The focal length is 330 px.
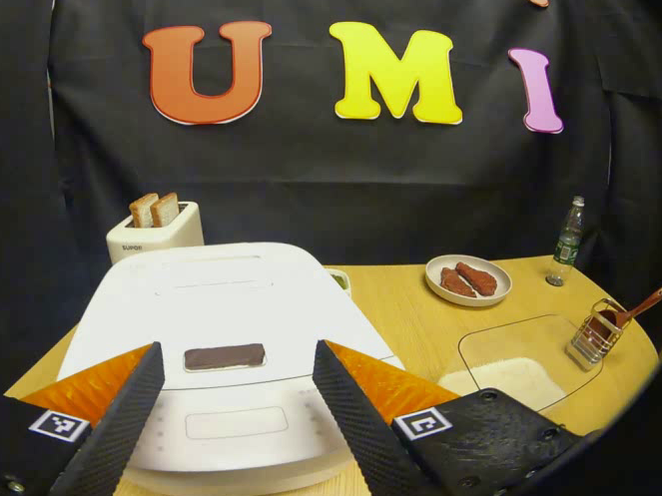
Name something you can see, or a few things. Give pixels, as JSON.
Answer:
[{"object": "closed rice cooker", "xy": [220, 316]}, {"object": "wire chopstick holder", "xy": [597, 331]}]

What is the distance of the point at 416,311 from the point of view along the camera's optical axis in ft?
1.83

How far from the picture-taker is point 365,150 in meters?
0.67

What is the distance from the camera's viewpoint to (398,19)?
0.56 meters

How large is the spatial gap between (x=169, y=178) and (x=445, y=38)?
2.562 ft

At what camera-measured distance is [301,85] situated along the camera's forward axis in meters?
0.59

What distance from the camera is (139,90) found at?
0.53m

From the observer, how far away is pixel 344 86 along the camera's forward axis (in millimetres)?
608

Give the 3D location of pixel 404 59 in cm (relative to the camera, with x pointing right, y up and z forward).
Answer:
(20.2, 47.1, 60.3)

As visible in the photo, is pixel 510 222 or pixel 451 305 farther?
pixel 510 222

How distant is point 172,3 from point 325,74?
41.7cm

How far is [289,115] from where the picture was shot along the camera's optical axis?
2.008 feet

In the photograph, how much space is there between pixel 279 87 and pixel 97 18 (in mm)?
520

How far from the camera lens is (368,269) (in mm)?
708

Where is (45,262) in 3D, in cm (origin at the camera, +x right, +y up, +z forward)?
(-67.2, -6.8, 54.2)

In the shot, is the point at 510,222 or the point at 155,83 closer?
the point at 155,83

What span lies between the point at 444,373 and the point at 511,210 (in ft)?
1.98

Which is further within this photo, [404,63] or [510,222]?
[510,222]
